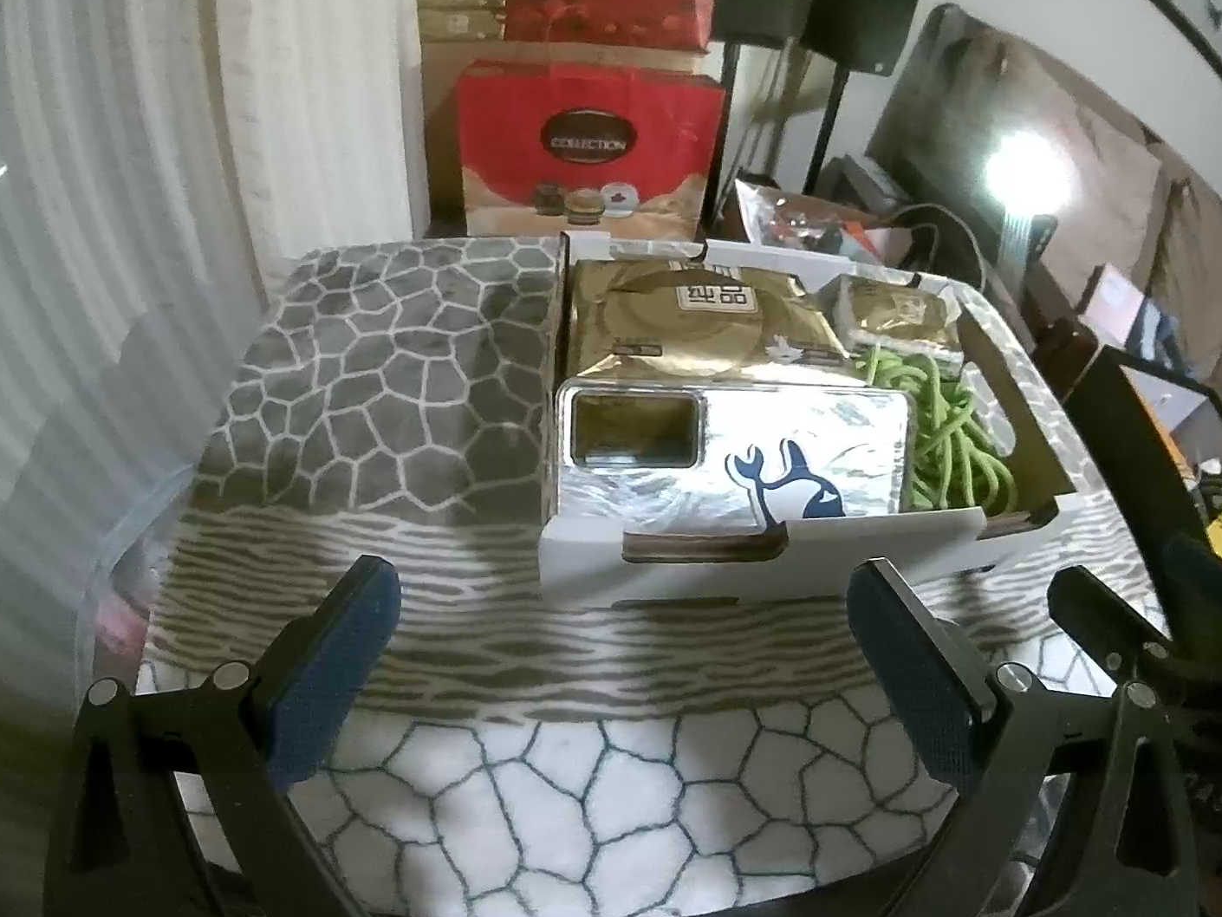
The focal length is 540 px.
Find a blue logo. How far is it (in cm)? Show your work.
Location: (802, 494)
Edges: (755, 509), (810, 467)
Apparent size = sqrt((810 - 755)**2 + (509 - 467)**2) = 69 px
Actual size ~ 3.1 cm
Depth = focal length * actual size / apparent size = 540 * 3.1 / 69 = 24.3 cm
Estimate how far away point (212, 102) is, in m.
0.254
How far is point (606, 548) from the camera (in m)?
0.163
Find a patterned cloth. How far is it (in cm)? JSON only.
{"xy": [532, 764], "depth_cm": 16.3}
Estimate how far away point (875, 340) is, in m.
0.263
